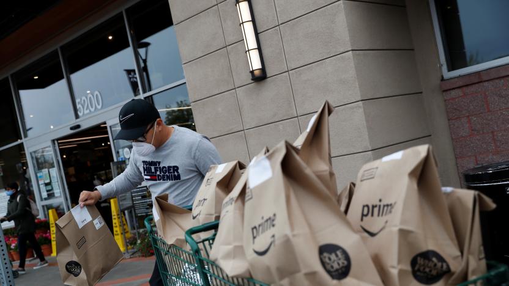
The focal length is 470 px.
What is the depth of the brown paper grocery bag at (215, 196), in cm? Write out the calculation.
Edge pixels: (231, 161), (196, 225)
True span ≈ 35.4 cm
Span in the image = √((231 - 196)² + (225 - 161)²) = 73 px
Depth = focal length · true span / span in the image = 470 · 35.4 / 73 = 227.9 cm
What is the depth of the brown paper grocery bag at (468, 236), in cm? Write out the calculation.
Edge pixels: (449, 186), (455, 285)
True span ≈ 29.3 cm
Span in the image = √((455 - 449)² + (285 - 186)²) = 99 px
Depth = focal length · true span / span in the image = 470 · 29.3 / 99 = 139.1 cm
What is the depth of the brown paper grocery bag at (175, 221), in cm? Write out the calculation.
Edge pixels: (167, 194), (167, 244)
True span ≈ 25.1 cm
Span in the image = 244 - 194 = 50 px
Depth = focal length · true span / span in the image = 470 · 25.1 / 50 = 235.9 cm
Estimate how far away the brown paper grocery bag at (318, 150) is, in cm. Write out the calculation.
Edge pixels: (327, 100), (332, 195)
True span ≈ 33.7 cm
Span in the image = √((332 - 327)² + (195 - 100)²) = 95 px
Depth = focal length · true span / span in the image = 470 · 33.7 / 95 = 166.7 cm
